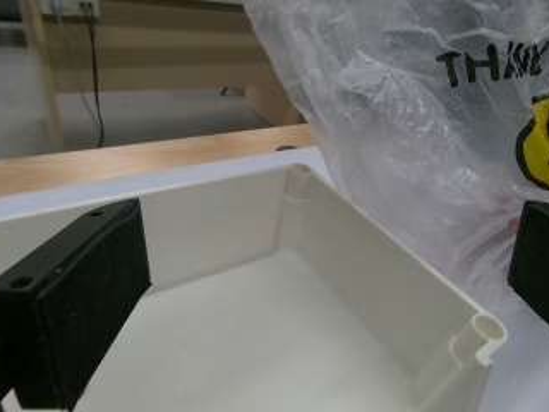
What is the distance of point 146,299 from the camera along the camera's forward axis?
0.276 meters

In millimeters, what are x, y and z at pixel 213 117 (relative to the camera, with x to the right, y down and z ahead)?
(-361, -527, 2240)

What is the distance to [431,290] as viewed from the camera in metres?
0.226

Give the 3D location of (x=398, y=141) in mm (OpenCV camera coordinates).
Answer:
(85, -44, 251)

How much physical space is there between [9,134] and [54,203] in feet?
5.508

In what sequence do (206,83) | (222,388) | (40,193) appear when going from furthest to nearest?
(206,83) → (40,193) → (222,388)

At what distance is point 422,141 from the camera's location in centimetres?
25.2

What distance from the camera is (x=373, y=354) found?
26.3cm

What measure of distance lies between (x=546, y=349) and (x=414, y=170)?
185 millimetres

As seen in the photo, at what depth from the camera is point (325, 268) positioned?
1.006 ft

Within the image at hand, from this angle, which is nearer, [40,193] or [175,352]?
[175,352]

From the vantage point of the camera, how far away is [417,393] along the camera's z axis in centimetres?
23.8

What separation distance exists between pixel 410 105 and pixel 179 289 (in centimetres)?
21.4

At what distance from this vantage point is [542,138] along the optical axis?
284mm

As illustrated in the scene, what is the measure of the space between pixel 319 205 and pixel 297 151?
22.7 centimetres

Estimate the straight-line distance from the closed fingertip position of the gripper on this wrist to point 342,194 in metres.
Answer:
0.171

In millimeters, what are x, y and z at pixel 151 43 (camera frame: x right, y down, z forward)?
(-468, -620, 1439)

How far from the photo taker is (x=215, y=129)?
2.118 metres

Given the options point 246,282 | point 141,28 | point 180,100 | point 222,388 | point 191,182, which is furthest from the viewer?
point 180,100

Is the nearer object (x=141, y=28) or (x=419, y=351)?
(x=419, y=351)

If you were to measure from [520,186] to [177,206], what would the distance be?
0.849 feet

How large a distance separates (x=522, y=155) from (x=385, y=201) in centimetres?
12.0

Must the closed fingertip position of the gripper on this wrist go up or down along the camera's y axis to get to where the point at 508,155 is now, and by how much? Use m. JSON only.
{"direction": "up", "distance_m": 0.046}

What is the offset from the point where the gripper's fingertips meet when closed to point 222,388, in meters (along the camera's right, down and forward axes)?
(-0.047, 0.105, 0.117)

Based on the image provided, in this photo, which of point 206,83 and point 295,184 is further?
point 206,83

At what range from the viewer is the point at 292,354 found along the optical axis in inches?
10.05

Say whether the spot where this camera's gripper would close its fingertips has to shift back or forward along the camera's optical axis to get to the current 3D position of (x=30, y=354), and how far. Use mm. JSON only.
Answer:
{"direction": "back", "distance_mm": 54}
